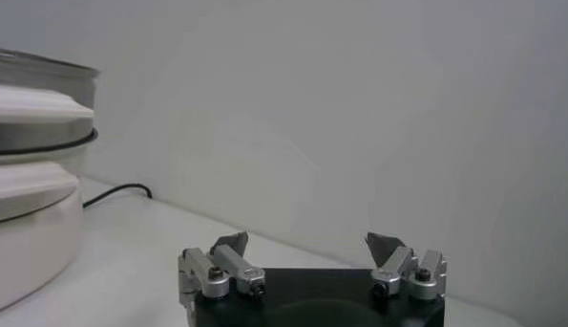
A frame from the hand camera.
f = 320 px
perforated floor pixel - not in frame
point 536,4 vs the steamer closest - the steamer
